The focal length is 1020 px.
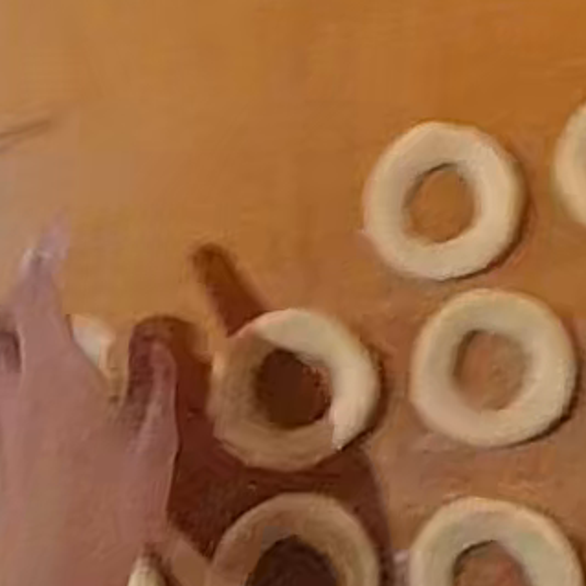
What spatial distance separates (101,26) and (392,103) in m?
0.168

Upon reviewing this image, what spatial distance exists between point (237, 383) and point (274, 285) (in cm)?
5.4

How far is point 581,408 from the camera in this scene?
1.710 ft

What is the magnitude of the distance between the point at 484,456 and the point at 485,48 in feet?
0.747

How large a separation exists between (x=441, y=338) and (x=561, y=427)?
0.075 metres

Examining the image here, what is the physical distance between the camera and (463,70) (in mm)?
572

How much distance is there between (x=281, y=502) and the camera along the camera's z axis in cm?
53.4

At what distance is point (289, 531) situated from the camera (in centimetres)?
53.4

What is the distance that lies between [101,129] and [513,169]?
0.227 m

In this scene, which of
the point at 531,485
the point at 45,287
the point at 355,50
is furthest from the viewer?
the point at 355,50

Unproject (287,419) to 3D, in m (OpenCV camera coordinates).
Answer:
(-0.002, 0.063, 0.533)

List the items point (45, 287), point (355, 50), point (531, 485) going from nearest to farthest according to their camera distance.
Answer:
point (45, 287), point (531, 485), point (355, 50)

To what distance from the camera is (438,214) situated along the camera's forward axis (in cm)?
53.3

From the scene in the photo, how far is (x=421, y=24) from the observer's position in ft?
1.883

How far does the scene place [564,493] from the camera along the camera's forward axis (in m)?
0.519

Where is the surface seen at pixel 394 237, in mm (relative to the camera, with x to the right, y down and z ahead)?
(53, -29, 538)

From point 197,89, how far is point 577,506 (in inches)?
11.90

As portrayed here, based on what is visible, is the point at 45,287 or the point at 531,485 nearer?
the point at 45,287

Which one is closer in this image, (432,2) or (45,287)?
(45,287)

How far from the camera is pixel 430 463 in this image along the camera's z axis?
52.8 centimetres

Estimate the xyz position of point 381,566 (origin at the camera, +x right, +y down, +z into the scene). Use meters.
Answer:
(0.045, 0.134, 0.528)

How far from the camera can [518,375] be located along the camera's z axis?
1.728 ft

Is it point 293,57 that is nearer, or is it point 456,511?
point 456,511
